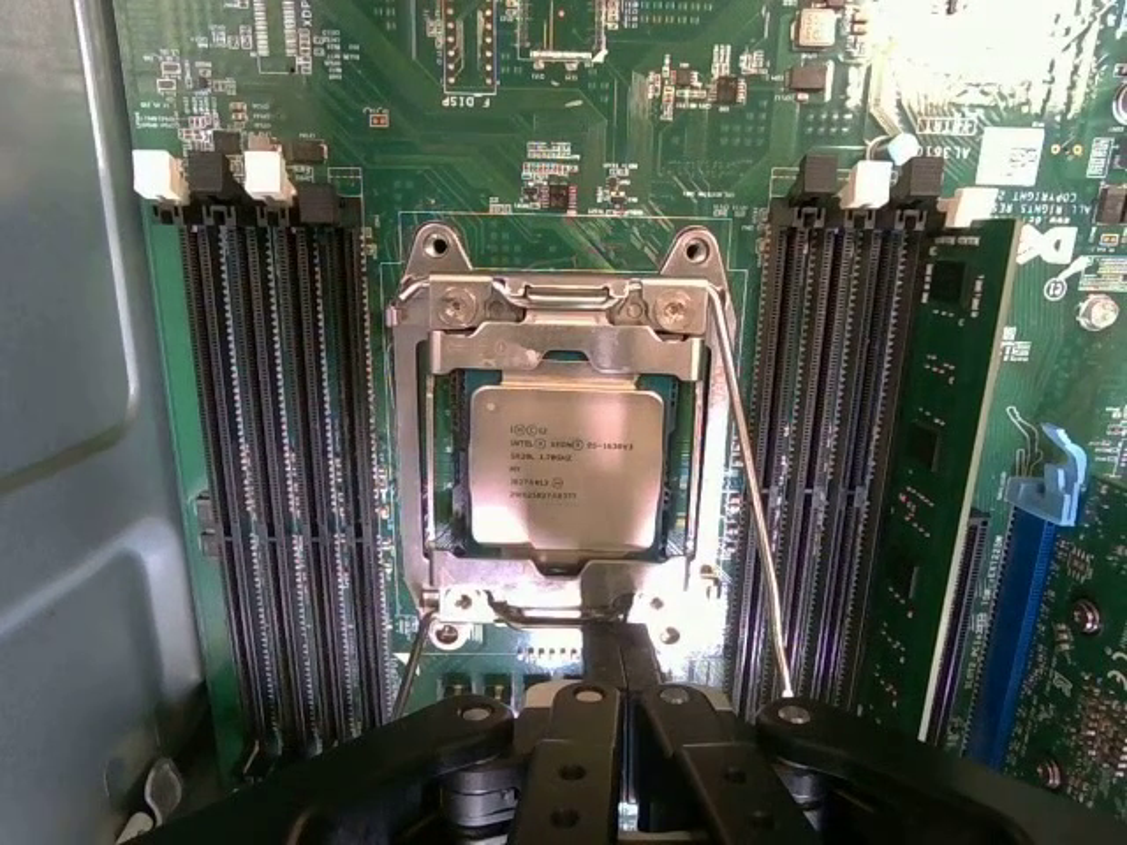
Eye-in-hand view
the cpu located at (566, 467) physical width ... 4.5 centimeters.
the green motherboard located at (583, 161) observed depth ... 14.6 centimeters.
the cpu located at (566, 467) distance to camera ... 15.9 centimeters.
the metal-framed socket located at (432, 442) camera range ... 16.1 centimeters.
